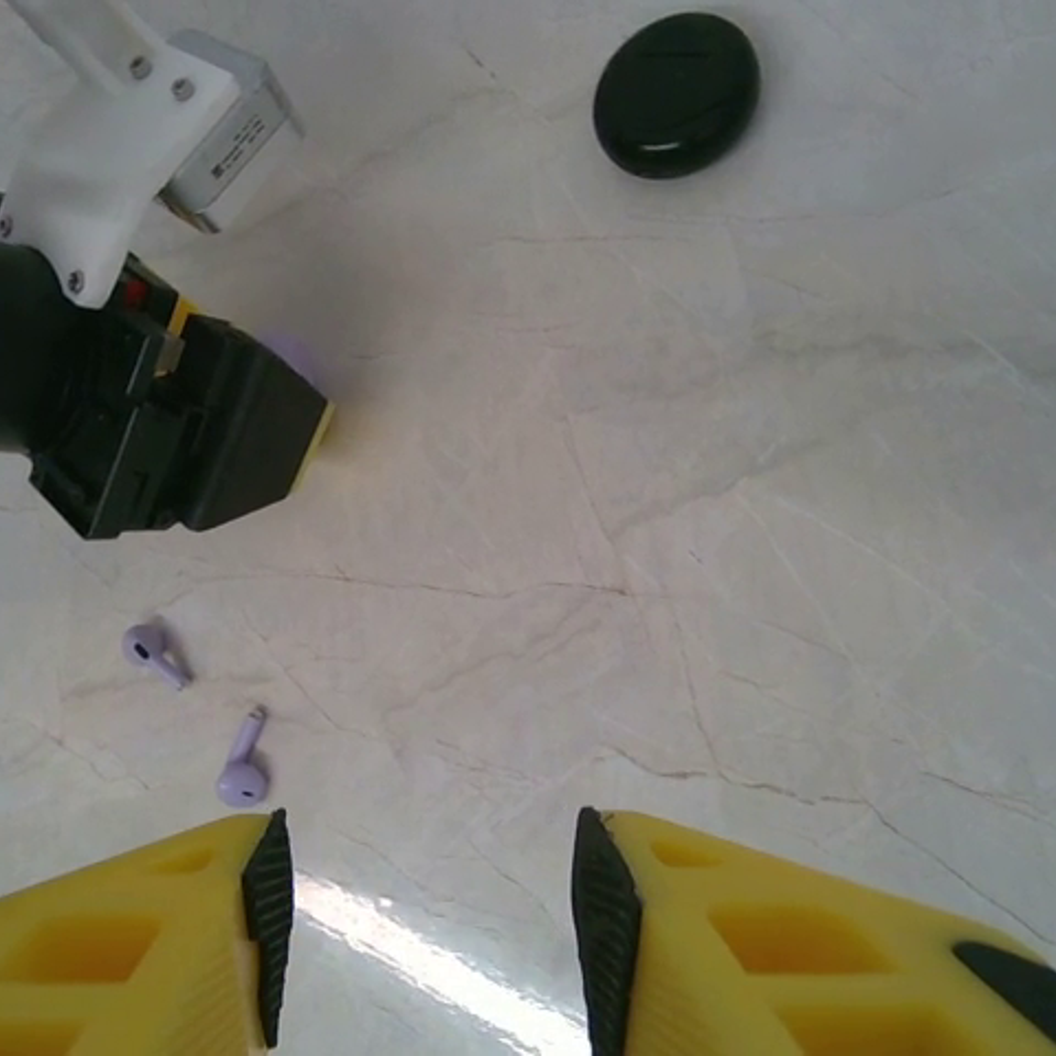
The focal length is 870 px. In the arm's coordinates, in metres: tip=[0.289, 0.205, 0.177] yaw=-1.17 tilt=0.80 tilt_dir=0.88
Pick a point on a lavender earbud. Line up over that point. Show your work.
Lavender earbud: at (157, 647)
Spot straight below the gripper: (687, 777)
Offset right in the image ≈ -0.189 m
Offset up in the image ≈ 0.045 m
Image right, in the arm's axes = (cos(yaw), sin(yaw)) = (cos(-1.17), sin(-1.17)) = (0.390, -0.921)
Image up, in the arm's axes = (-sin(yaw), cos(yaw)) = (0.921, 0.390)
Move = offset right × image right + offset up × image up = -0.189 × (0.390, -0.921) + 0.045 × (0.921, 0.390) = (-0.032, 0.192) m
Goal = tip + move = (0.289, 0.205) + (-0.032, 0.192) = (0.257, 0.397) m
Distance to move = √((-0.032)² + 0.192²) = 0.195 m
Lined up before moving (within 0.02 m)? 0.195 ≥ 0.02, so no
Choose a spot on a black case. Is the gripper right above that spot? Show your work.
Black case: at (674, 93)
Spot straight below the gripper: (687, 777)
Offset right in the image ≈ 0.015 m
Offset up in the image ≈ 0.198 m
Image right, in the arm's axes = (cos(yaw), sin(yaw)) = (cos(-1.17), sin(-1.17)) = (0.390, -0.921)
Image up, in the arm's axes = (-sin(yaw), cos(yaw)) = (0.921, 0.390)
Move = offset right × image right + offset up × image up = 0.015 × (0.390, -0.921) + 0.198 × (0.921, 0.390) = (0.188, 0.063) m
Goal = tip + move = (0.289, 0.205) + (0.188, 0.063) = (0.477, 0.268) m
Distance to move = √(0.188² + 0.063²) = 0.198 m
Lined up (within 0.02 m)? 0.198 ≥ 0.02, so no
